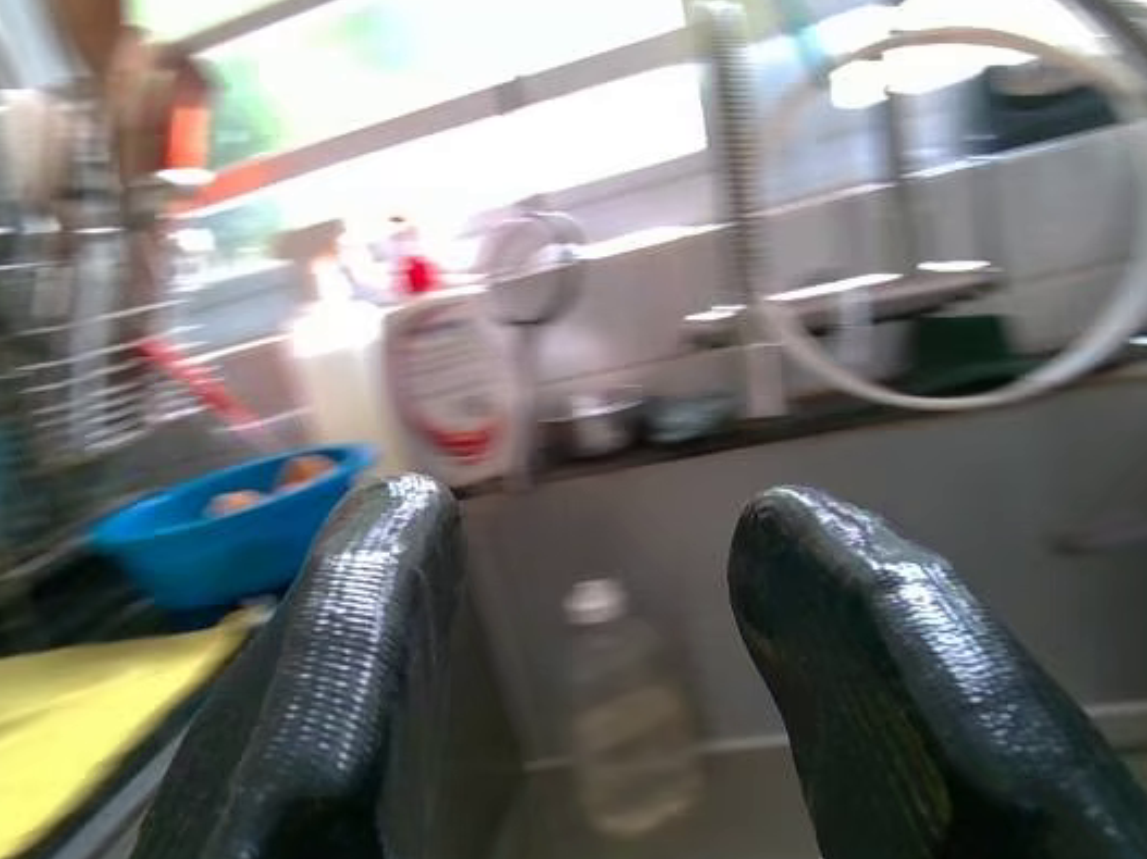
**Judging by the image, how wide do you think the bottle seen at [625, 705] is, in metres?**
0.078

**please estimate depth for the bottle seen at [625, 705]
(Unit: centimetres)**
52.5

